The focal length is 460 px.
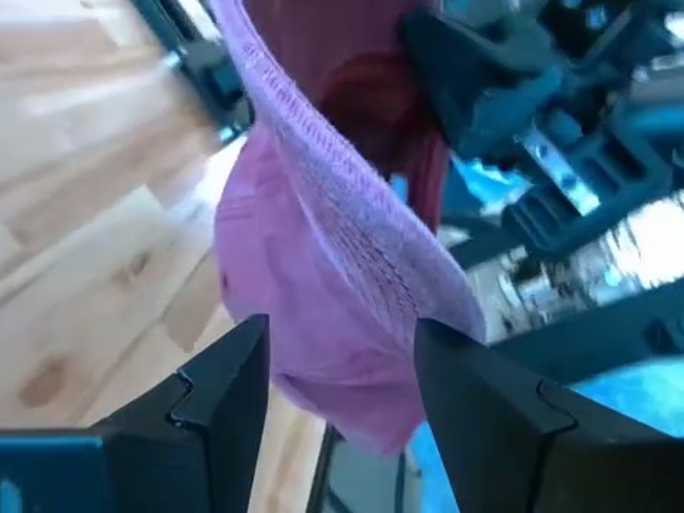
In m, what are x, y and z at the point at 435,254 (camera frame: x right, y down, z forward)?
(0.019, 0.000, 0.098)

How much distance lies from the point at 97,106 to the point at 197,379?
1.398 feet

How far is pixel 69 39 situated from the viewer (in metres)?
0.42

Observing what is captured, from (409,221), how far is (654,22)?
0.683 ft

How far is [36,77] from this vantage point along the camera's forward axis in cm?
36.3

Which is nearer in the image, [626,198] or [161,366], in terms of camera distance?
[626,198]

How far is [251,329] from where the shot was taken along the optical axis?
95 millimetres

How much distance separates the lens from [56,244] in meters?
0.32

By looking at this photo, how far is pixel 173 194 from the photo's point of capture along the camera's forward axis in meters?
0.45

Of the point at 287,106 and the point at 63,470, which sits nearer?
the point at 63,470

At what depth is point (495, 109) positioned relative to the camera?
0.718ft

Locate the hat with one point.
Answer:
(337, 271)

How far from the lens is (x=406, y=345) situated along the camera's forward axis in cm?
12.3

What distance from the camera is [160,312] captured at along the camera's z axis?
371 mm

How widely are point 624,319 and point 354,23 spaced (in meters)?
0.58

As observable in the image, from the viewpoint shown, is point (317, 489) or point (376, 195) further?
point (317, 489)

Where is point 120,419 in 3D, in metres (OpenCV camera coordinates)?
(-0.030, 0.022, 0.059)

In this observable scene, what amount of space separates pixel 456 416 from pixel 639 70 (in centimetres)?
23.6
